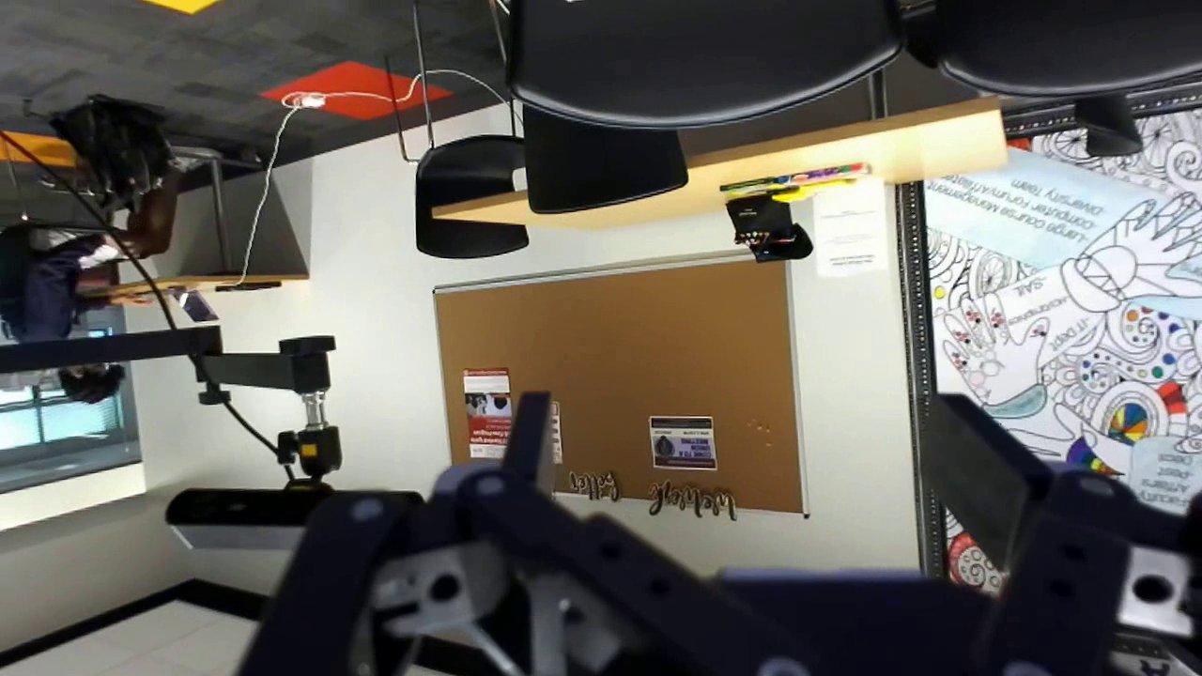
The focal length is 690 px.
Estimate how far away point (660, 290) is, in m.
2.880
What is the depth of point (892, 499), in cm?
244.9
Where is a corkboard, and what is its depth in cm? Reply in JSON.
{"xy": [610, 357], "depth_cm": 303.1}
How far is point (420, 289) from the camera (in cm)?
359.6
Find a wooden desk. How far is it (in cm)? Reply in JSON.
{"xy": [901, 141], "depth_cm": 157.9}
